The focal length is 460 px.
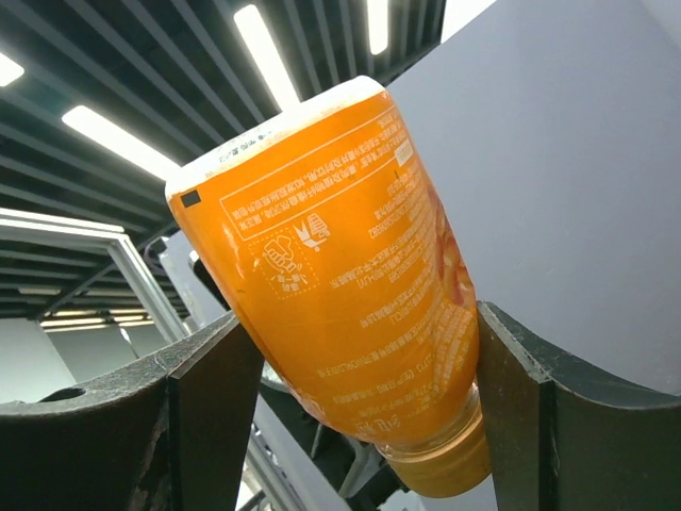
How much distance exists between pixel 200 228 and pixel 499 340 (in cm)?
7.4

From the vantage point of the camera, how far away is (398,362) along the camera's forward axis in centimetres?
11.5

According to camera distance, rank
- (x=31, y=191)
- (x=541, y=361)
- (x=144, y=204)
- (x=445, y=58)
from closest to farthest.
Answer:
1. (x=541, y=361)
2. (x=445, y=58)
3. (x=31, y=191)
4. (x=144, y=204)

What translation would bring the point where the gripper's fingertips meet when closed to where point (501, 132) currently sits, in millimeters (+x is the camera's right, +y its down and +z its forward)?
(278, -238, 649)

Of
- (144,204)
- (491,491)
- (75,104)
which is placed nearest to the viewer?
(491,491)

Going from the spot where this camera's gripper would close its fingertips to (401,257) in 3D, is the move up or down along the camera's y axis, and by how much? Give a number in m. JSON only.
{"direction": "up", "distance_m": 0.018}

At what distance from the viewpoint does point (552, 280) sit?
0.766 meters

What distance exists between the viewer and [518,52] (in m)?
0.798

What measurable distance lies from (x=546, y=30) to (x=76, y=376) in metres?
3.904

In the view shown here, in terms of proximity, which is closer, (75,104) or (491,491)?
(491,491)

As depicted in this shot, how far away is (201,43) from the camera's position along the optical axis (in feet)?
7.212

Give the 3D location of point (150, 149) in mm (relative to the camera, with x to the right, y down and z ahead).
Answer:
(-1023, -575, 2619)

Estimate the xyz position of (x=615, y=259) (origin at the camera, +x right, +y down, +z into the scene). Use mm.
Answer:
(474, 7, 747)

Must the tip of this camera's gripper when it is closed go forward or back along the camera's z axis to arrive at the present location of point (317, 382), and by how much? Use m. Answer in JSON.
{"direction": "back", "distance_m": 0.030}

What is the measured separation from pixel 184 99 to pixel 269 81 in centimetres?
46.1

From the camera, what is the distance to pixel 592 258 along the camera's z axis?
755mm

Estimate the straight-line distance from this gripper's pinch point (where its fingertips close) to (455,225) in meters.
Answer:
0.688

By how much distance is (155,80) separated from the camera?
2.252m

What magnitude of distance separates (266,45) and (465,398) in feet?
8.222

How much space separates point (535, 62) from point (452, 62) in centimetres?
14.8

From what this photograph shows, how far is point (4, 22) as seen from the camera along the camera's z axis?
1.723 meters

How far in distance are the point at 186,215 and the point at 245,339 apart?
3.7cm

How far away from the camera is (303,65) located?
274.4 centimetres

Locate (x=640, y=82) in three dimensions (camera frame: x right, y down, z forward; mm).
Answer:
(526, -305, 753)

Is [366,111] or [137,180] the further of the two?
[137,180]

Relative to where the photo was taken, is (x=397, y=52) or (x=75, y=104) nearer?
(x=75, y=104)

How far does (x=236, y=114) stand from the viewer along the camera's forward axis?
9.345 ft
